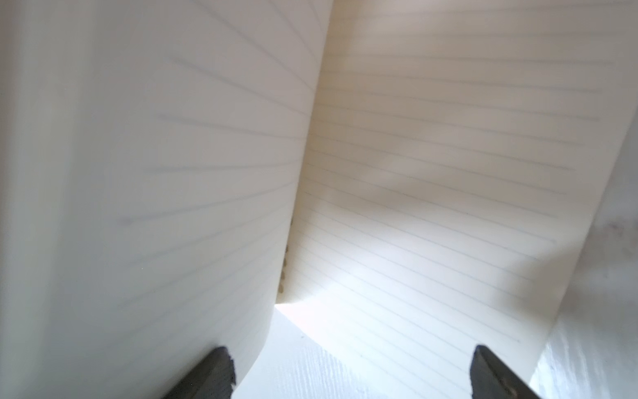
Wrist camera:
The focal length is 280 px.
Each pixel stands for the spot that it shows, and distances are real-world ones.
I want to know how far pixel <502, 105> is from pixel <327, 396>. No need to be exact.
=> 7 inches
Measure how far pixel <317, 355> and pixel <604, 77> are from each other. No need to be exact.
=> 7 inches
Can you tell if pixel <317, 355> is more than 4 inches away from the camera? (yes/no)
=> yes
